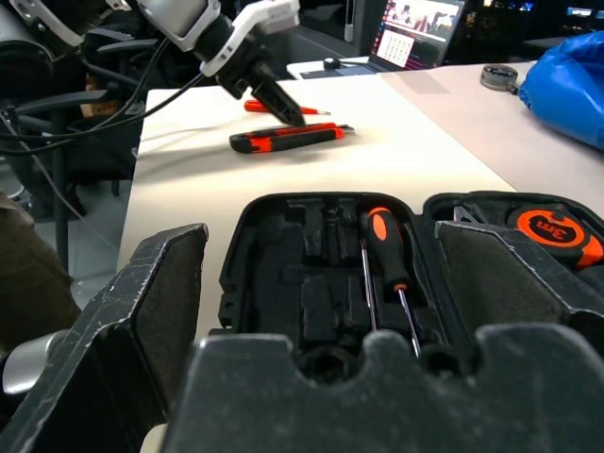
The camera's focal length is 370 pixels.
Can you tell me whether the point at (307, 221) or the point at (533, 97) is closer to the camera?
The point at (307, 221).
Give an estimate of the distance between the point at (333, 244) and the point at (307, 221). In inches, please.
Around 1.1 inches, point to point.
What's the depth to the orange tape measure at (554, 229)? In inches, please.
About 10.8 inches from the camera.
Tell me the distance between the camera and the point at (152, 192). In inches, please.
Depth: 14.2 inches.
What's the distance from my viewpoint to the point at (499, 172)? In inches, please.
Around 15.2 inches.
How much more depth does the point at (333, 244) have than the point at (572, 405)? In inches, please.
Around 9.3 inches, I think.
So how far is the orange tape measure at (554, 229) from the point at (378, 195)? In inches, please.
roughly 5.2 inches
